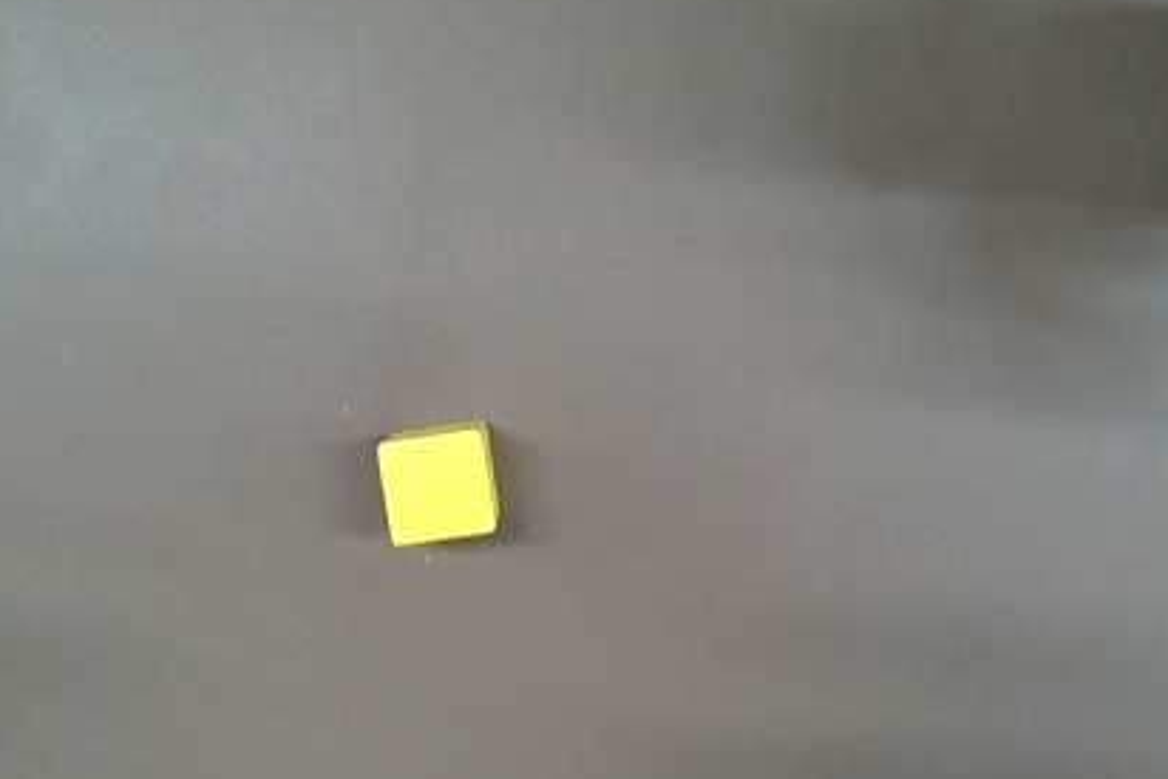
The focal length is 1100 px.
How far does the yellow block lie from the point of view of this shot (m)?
0.51
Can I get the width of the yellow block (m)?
0.05
